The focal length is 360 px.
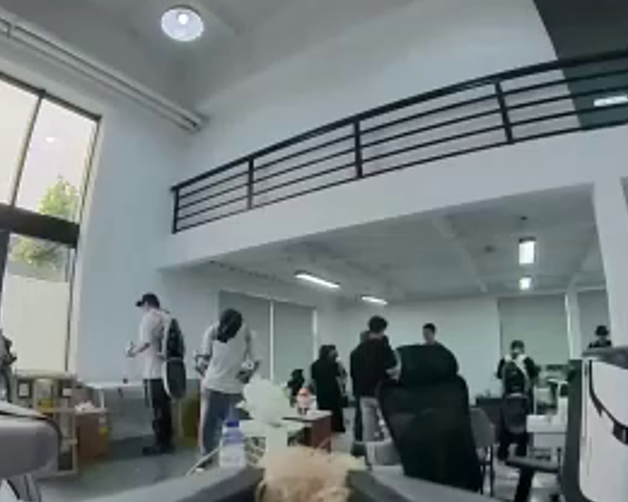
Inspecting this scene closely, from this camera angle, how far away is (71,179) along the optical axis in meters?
4.35

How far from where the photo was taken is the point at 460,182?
3103 mm

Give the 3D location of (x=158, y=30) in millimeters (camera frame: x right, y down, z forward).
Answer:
(-2303, -3361, 4878)

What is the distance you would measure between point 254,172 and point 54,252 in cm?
277.5

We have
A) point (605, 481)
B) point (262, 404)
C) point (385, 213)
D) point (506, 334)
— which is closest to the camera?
point (262, 404)

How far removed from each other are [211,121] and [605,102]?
200.46 inches

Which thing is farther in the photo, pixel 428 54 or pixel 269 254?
pixel 269 254

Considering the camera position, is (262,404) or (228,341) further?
(228,341)

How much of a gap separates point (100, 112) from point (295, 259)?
142.78 inches

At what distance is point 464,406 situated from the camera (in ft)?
4.83

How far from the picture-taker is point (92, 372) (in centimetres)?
392.4

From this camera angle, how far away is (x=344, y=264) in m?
5.92

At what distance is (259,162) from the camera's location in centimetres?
469.3

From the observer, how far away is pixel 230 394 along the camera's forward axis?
288.4 centimetres

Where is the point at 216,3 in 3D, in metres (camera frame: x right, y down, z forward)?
(-1.340, -3.480, 4.567)

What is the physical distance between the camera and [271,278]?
696.0 cm

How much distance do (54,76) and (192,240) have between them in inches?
114.43

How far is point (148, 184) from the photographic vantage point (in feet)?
16.88

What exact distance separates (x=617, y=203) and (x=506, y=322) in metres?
3.59

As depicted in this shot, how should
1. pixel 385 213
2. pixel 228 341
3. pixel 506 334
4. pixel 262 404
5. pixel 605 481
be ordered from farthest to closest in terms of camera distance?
pixel 506 334, pixel 385 213, pixel 228 341, pixel 605 481, pixel 262 404

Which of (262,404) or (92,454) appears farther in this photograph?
(92,454)

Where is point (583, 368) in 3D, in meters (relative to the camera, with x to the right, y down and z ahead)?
(1.565, 0.644, 1.758)

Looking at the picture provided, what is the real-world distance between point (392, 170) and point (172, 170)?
368.5cm
